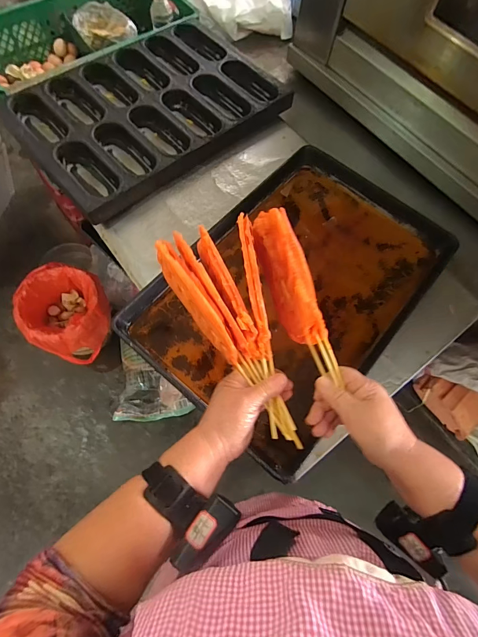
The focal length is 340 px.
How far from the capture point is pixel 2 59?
1097mm

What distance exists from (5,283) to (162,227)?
1.10 metres

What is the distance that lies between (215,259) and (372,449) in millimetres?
270

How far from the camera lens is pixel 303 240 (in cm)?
74.6

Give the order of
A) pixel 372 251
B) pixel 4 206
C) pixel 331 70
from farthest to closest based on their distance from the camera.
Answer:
pixel 4 206 → pixel 331 70 → pixel 372 251

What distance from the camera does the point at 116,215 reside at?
0.74m

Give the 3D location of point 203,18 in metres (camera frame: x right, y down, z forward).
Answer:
(-0.113, -0.969, 1.105)

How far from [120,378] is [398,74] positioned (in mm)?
1271

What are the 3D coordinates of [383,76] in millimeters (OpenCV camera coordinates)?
(343, -574, 810)

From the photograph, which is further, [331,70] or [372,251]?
[331,70]

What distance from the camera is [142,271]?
28.30 inches

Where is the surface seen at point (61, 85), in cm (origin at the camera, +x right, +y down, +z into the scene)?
(-44.6, -58.4, 85.9)

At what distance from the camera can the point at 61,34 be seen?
1.13 metres

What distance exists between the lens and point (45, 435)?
4.083ft

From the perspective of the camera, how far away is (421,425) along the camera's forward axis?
1286 millimetres

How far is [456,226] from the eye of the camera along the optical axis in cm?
80.4

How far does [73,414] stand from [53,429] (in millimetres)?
81

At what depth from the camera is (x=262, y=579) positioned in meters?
0.25

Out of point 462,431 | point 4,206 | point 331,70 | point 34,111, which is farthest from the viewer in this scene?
point 4,206

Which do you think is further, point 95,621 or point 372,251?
point 372,251

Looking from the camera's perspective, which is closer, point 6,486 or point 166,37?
point 166,37

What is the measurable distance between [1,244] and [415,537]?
1756mm

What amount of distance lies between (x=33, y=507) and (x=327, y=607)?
1286 millimetres
